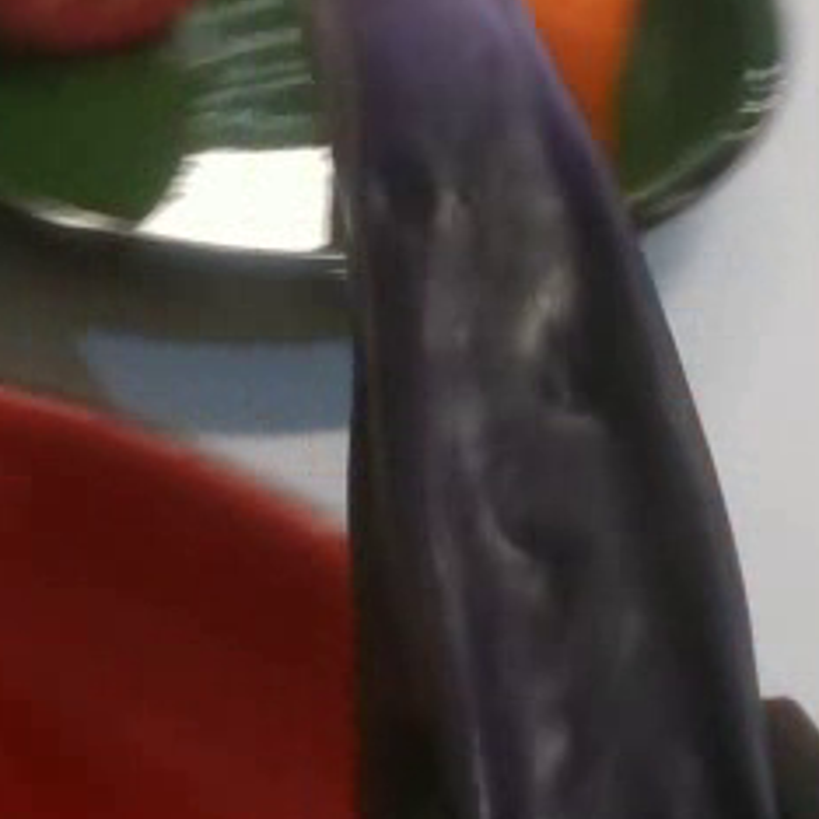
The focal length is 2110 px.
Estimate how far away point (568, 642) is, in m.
0.167
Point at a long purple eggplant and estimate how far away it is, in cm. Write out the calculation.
Location: (537, 652)
Edge pixels: (353, 506), (710, 455)
Apparent size = √((710 - 353)² + (506 - 455)²) = 361 px
Real size ≈ 3.0 cm
Depth = focal length × real size / apparent size = 2110 × 3.0 / 361 = 17.5 cm
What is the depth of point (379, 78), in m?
0.188
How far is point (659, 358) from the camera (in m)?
0.179
